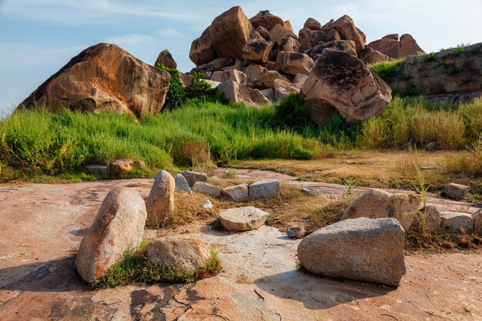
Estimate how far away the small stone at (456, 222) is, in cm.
428.5
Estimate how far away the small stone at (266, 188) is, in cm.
543.0
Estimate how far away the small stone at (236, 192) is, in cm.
544.1
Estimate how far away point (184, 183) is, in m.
5.332
